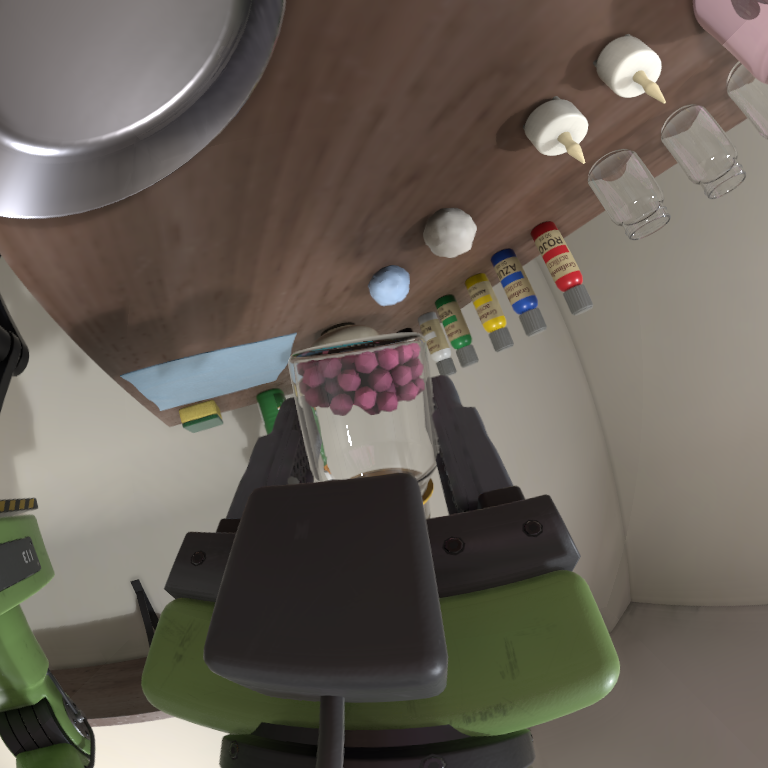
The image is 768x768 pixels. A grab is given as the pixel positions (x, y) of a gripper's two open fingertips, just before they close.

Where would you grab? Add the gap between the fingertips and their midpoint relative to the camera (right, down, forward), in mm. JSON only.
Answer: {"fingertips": [[517, 152], [591, 99]], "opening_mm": 57, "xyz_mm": [93, -142, 124]}

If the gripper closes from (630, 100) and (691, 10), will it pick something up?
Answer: No

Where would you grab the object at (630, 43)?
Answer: [[595, 97], [658, 33]]

